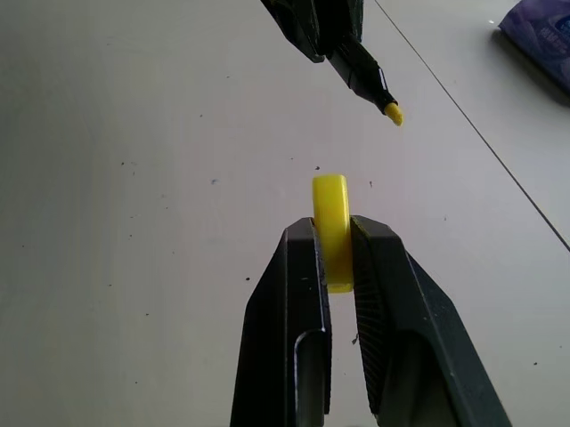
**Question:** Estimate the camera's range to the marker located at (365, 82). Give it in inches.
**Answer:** 5

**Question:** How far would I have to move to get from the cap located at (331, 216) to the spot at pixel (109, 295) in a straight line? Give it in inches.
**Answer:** 5

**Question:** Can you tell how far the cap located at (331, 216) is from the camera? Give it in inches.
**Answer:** 4

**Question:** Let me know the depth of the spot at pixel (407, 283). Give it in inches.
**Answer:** 3

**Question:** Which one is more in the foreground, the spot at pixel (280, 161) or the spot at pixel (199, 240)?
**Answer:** spot at pixel (199, 240)

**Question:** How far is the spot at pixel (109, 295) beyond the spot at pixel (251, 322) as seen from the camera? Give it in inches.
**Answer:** 4

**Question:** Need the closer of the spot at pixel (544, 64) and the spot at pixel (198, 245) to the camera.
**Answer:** spot at pixel (198, 245)

